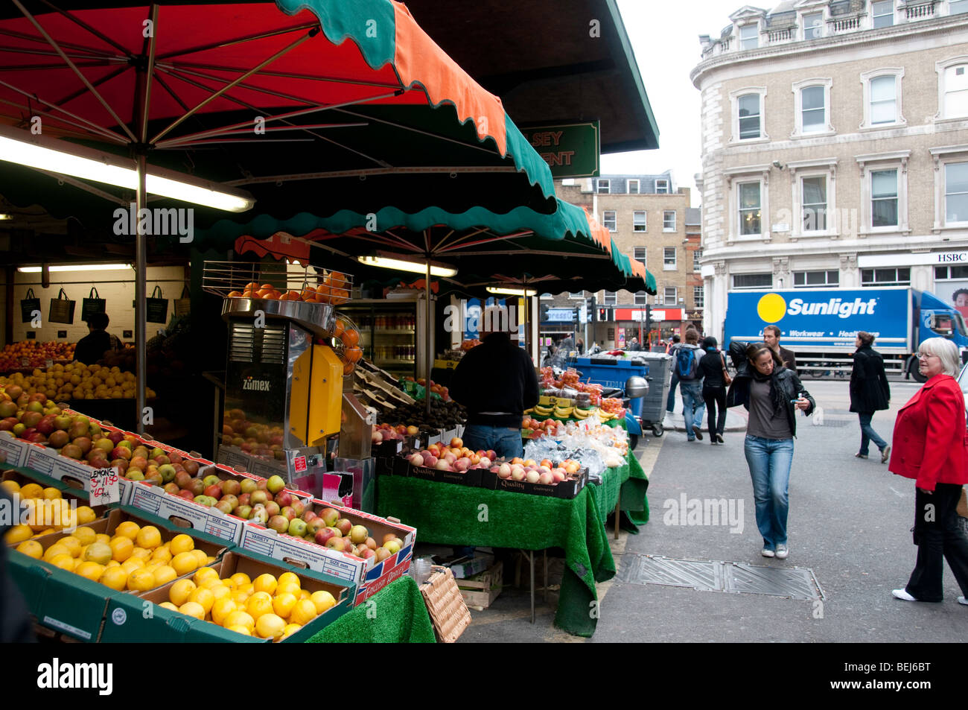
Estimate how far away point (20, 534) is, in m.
2.59
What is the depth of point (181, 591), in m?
2.43
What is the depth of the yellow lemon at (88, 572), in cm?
240.8
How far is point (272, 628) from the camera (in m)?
2.32
